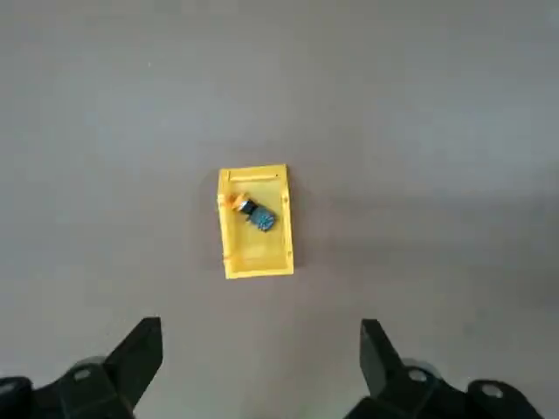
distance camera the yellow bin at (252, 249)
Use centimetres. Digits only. 63.3
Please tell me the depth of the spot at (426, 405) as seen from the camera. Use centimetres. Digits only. 8.6
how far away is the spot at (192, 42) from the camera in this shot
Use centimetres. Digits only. 57.3
